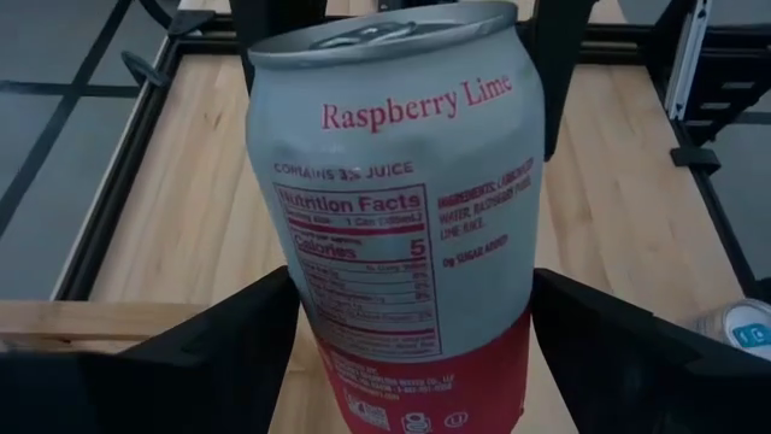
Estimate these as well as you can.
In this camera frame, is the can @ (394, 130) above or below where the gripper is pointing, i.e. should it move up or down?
Up.
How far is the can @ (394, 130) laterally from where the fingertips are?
0.9 cm left.
